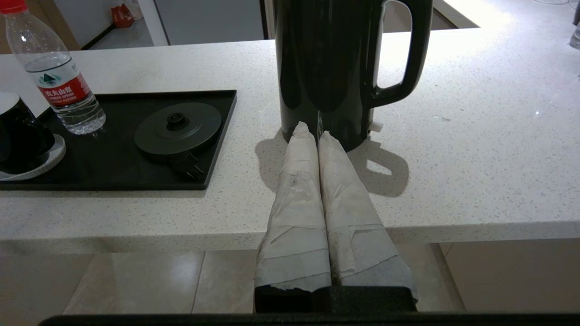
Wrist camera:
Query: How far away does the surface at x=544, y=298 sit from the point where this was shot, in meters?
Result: Somewhere near 0.623m.
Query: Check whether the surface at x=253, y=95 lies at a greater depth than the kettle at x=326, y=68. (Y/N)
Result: Y
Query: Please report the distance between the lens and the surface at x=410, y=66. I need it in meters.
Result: Roughly 0.334m.
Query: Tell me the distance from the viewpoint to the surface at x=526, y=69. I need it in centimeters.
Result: 56.8cm.
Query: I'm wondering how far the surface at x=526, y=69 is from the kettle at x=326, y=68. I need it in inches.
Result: About 19.2in.
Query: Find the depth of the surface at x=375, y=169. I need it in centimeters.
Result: Depth: 39.9cm.
